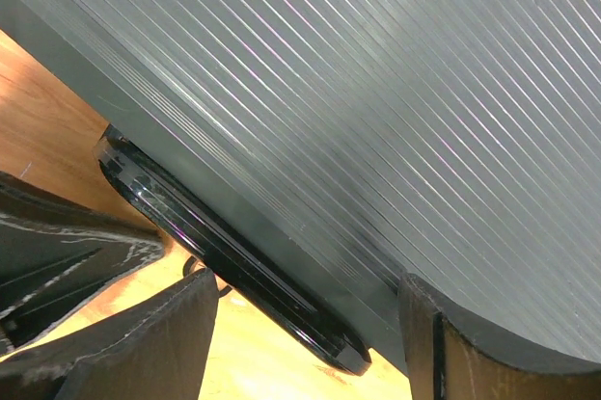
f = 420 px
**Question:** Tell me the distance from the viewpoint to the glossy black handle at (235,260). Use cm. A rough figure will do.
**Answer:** Estimated at 14 cm.

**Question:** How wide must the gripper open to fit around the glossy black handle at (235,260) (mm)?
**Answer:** It measures about 15 mm.

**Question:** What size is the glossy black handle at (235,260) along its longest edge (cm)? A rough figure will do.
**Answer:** I'd put the glossy black handle at (235,260) at 13 cm.

